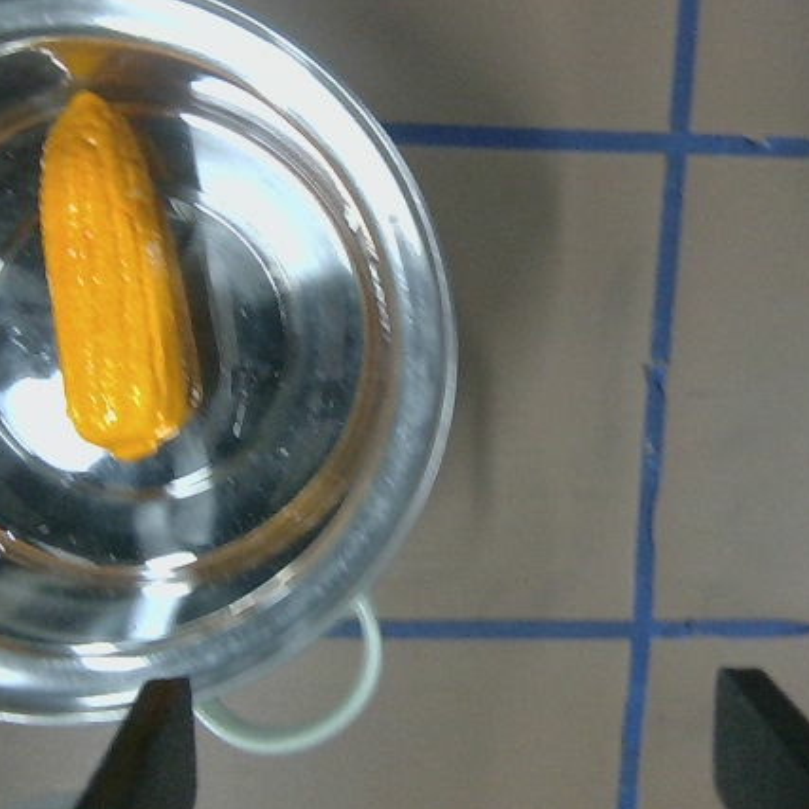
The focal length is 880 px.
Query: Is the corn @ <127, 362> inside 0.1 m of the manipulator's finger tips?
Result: No.
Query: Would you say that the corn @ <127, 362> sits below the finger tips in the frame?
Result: No.
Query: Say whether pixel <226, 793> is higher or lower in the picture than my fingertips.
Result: Lower.
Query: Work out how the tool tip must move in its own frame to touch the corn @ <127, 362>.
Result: Left: 0.104 m, up: 0.049 m and forward: 0.158 m.
